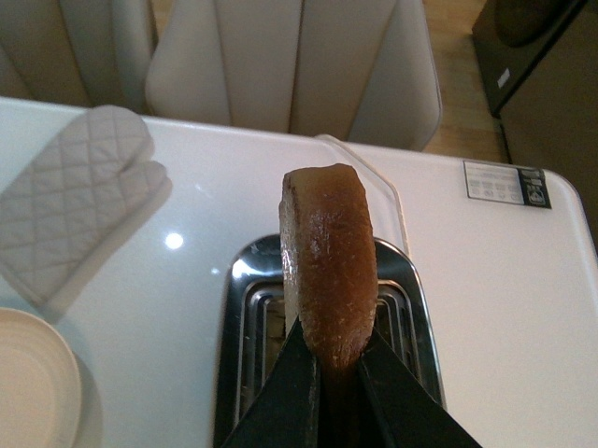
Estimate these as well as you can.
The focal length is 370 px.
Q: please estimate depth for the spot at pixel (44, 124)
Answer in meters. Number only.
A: 0.554
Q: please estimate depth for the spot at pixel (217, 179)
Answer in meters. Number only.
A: 0.541
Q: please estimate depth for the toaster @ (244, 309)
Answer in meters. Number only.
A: 0.265
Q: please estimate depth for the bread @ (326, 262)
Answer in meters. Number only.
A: 0.083
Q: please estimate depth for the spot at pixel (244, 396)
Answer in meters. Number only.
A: 0.239
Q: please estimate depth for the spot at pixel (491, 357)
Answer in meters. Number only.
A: 0.462
